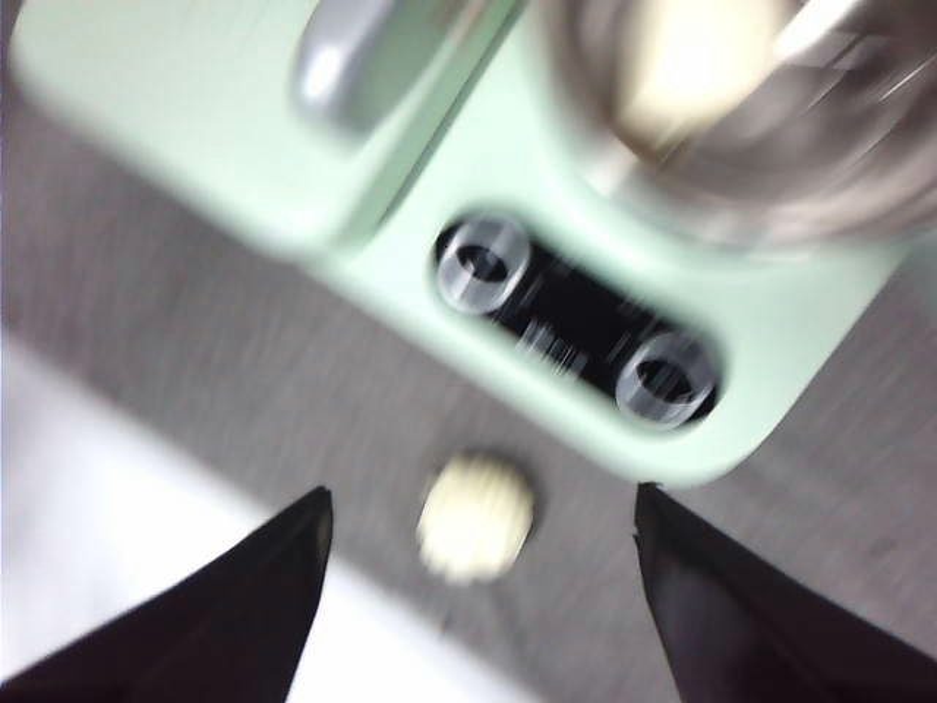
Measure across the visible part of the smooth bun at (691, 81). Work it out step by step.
Physical size ~ 4.5 cm
Edge pixels: (617, 81), (762, 81)
Size in the image = 762 - 617 = 145 px
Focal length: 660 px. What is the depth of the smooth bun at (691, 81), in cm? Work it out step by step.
Distance = focal length * physical size / size in the image = 660 * 4.5 / 145 = 20.5 cm
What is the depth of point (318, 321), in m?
0.34
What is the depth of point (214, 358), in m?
0.35
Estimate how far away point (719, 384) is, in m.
0.27
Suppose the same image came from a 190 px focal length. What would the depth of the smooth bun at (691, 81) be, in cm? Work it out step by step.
Distance = focal length * physical size / size in the image = 190 * 4.5 / 145 = 5.9 cm
